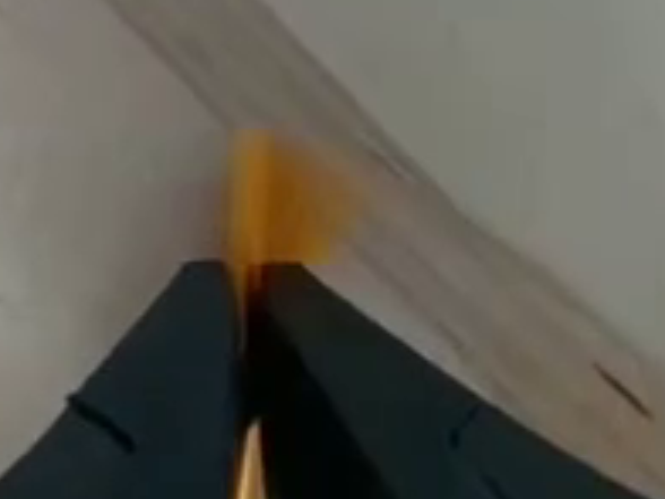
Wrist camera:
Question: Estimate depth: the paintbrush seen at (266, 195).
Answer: ~10.3 cm.

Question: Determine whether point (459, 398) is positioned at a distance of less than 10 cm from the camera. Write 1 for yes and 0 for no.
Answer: 1

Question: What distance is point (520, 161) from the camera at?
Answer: ~10.8 cm.

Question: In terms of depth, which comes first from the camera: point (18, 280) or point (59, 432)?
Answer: Point (59, 432).

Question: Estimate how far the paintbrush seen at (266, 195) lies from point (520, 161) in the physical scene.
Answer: ~2.4 cm.

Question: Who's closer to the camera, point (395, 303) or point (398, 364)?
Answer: Point (398, 364).

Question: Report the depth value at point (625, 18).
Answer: ~10.9 cm.

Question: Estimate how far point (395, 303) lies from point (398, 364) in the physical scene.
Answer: ~2.1 cm.

